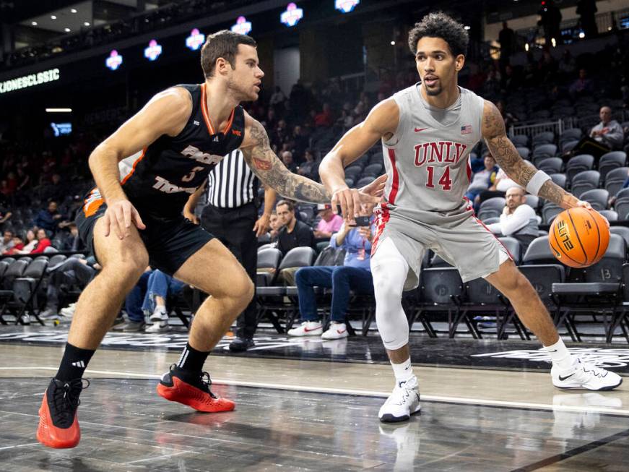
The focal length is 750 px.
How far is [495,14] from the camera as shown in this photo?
22.2m

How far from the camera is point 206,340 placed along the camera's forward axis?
11.0 ft

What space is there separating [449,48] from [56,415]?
2.17 metres

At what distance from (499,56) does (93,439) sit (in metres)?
16.4

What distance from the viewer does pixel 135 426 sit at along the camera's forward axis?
3029 millimetres

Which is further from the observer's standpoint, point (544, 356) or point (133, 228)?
point (544, 356)

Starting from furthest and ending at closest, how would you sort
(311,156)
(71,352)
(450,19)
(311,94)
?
(311,94), (311,156), (450,19), (71,352)

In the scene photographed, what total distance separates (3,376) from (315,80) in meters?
17.6

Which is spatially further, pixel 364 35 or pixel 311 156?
pixel 364 35

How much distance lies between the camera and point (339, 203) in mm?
2739

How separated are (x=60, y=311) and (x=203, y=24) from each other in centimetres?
1032

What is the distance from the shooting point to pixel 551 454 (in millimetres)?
2341

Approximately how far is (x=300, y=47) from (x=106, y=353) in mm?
17136

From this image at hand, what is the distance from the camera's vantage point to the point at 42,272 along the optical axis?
10.7m

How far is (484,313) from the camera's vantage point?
6.80 metres

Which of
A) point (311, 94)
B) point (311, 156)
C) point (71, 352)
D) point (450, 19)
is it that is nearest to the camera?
point (71, 352)

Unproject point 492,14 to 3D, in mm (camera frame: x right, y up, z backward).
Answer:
(5305, 6599, -22259)

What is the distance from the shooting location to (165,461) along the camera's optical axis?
242 cm

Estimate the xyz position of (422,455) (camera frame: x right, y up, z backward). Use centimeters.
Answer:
(35, -71, -243)

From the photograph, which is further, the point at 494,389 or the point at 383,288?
the point at 494,389

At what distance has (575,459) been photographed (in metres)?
2.27

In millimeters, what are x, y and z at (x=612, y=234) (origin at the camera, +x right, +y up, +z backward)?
(2536, 12, -6334)

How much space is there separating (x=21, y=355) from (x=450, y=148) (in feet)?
14.6
